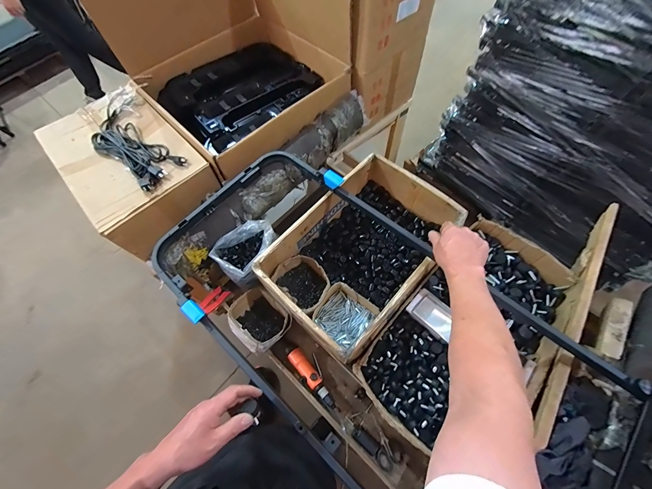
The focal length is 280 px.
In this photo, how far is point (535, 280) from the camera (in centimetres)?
78.8

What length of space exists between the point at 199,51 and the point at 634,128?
1527 millimetres

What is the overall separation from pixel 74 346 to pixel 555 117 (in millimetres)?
2642

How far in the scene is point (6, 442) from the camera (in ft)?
4.69

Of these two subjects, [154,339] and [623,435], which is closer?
[623,435]

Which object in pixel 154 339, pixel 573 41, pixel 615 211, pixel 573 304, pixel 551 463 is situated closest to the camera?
pixel 551 463

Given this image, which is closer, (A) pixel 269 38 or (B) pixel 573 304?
(B) pixel 573 304

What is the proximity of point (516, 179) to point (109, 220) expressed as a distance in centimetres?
162.3

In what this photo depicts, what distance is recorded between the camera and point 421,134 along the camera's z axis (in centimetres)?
233.2

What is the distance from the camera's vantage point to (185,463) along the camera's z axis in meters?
0.41

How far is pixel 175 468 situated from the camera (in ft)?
1.30

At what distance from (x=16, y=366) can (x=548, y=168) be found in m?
2.88

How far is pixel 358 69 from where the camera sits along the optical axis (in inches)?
38.17

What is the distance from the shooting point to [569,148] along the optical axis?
1081 mm

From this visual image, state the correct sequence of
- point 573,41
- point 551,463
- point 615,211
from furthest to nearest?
1. point 573,41
2. point 615,211
3. point 551,463

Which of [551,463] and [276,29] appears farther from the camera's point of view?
[276,29]

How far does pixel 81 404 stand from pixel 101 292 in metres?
0.62

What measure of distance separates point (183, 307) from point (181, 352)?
4.486 ft

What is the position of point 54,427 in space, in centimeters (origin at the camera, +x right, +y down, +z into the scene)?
(-144.3, 97.2, 149.0)

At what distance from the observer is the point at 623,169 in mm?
1003

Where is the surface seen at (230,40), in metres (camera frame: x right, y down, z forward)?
(-0.379, -0.811, 1.116)

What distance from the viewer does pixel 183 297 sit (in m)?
0.63

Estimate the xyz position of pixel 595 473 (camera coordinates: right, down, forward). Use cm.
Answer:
(49.5, 42.2, 51.6)
